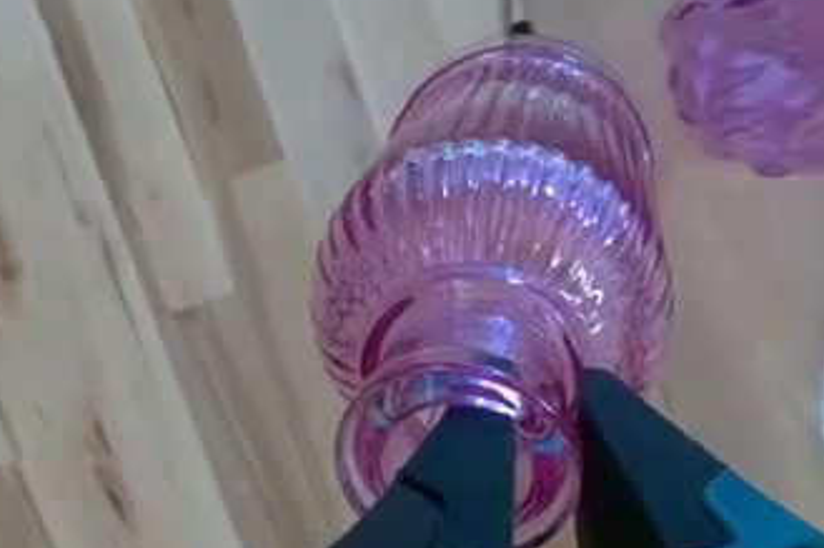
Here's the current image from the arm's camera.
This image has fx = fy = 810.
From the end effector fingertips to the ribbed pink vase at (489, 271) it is 2 cm.
